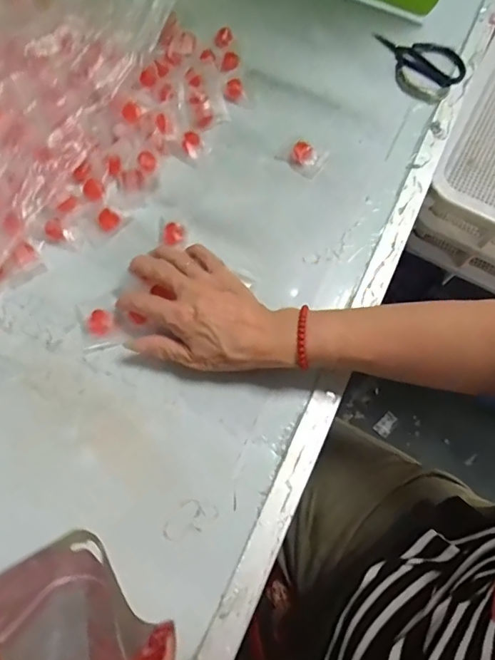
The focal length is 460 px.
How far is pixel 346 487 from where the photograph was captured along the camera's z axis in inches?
18.59

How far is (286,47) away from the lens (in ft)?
1.834

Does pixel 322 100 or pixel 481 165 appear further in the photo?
pixel 481 165

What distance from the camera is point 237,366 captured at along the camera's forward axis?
1.253 ft

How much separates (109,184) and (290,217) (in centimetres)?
18.6

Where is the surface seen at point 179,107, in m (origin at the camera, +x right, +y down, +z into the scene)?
(-0.074, -0.243, 0.506)

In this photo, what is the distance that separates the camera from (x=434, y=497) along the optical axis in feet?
1.579

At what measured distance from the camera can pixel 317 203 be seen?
1.580 feet

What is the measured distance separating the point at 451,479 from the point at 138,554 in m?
0.351

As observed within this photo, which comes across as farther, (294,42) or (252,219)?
(294,42)

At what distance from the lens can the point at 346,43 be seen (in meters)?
0.567

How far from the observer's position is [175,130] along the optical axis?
1.569 feet

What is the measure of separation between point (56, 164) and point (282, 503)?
1.213 feet

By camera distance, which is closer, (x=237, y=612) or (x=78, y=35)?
(x=237, y=612)

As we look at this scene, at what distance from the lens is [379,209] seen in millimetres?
477

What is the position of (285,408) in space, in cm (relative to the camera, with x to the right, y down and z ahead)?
(3.3, 6.9, 40.5)

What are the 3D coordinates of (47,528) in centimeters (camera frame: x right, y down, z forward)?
(-15.9, 15.8, 36.8)

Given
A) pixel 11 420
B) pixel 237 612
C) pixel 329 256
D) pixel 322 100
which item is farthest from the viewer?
pixel 322 100

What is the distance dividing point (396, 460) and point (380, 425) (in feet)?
1.966

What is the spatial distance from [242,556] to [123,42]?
50.5 centimetres

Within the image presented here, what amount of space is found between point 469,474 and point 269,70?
0.970 m

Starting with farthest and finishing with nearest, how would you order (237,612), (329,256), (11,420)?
(329,256)
(11,420)
(237,612)

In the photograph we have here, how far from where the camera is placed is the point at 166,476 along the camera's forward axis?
15.21 inches
